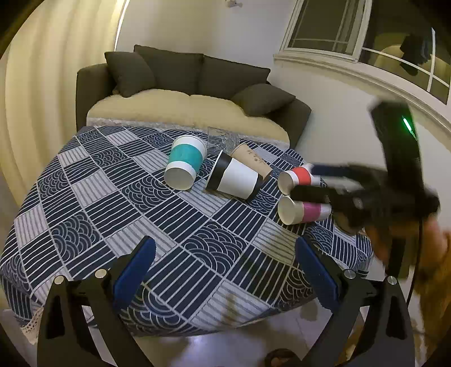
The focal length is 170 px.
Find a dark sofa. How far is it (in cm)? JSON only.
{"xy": [183, 84], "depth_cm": 105.2}
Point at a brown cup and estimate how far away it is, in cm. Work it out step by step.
Location: (252, 161)
Endpoints: (236, 148), (269, 173)
Apparent span = sqrt((269 - 236)^2 + (173 - 148)^2) = 41 px
Actual span ≈ 8.8 cm
Depth = focal length * actual span / apparent span = 170 * 8.8 / 41 = 36.5 cm
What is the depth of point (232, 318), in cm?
16.8
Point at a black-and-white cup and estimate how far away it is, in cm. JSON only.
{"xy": [234, 177], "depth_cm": 29.8}
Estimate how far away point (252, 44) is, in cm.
106.6
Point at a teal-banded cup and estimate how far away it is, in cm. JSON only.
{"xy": [185, 165], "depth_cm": 27.9}
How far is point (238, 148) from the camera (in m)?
0.36
